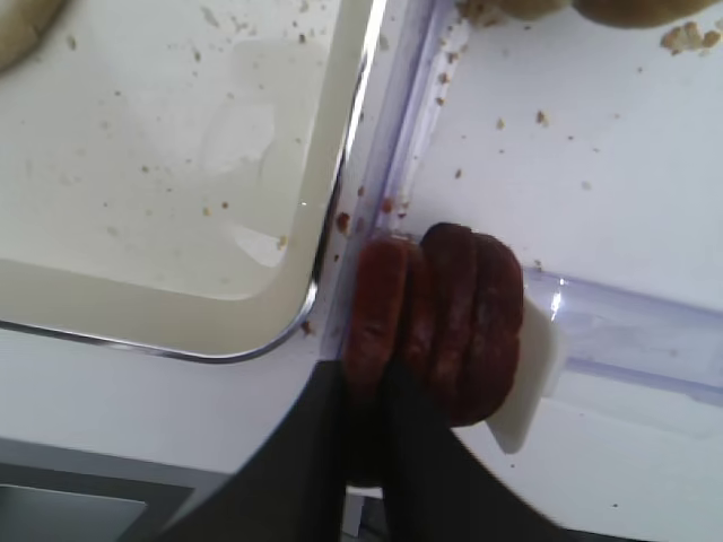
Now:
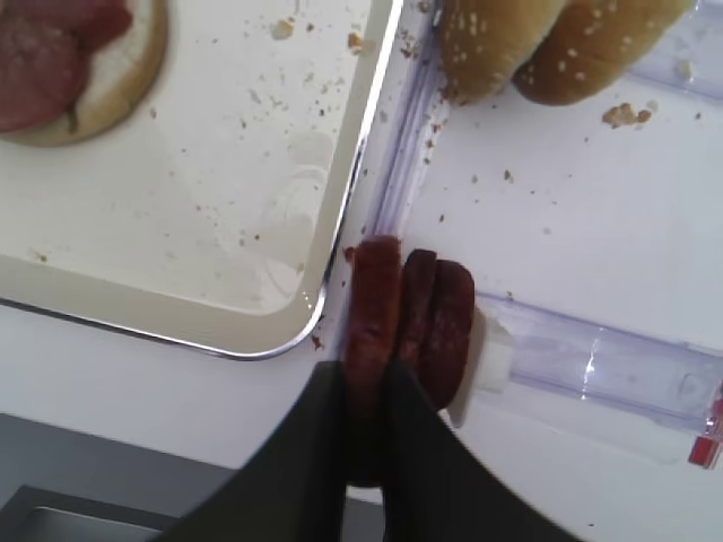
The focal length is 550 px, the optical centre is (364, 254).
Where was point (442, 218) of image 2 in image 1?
[458, 174]
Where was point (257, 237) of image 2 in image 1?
[224, 205]
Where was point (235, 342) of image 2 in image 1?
[205, 340]
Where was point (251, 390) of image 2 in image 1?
[228, 386]
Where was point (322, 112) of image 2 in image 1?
[302, 37]
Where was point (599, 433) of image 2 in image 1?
[631, 412]
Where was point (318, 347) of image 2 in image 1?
[307, 334]
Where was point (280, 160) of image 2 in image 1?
[250, 104]
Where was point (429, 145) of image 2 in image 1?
[443, 79]
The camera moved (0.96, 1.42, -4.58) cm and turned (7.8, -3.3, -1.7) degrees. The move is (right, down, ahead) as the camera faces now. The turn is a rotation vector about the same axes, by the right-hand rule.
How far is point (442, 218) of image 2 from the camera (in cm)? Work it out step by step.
Same point in image 1: (458, 174)
Lens distortion: small
Corrected for the turn = (458, 174) rotated by (-7.8, 3.3, 1.7) degrees = (491, 252)
Parallax in x = 491 - 442 = 49 px
Pixels from centre = 491 - 364 = 127 px
Depth = (focal length · move right - pixels from centre · move ahead) / parallax = (550 · 0.96 - 127 · (-4.58)) / 49 = (528 - (-581.66)) / 49 = 1109.66 / 49 = 22.6 cm
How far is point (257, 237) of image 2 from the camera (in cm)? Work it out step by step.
Same point in image 1: (224, 205)
Lens distortion: small
Corrected for the turn = (224, 205) rotated by (-7.8, 3.3, 1.7) degrees = (258, 277)
Parallax in y = 277 - 237 = 40 px
Pixels from centre = 277 - 254 = 23 px
Depth = (focal length · move down - pixels from centre · move ahead) / parallax = (550 · 1.42 - 23 · (-4.58)) / 40 = (781 - (-105.34)) / 40 = 886.34 / 40 = 22.2 cm
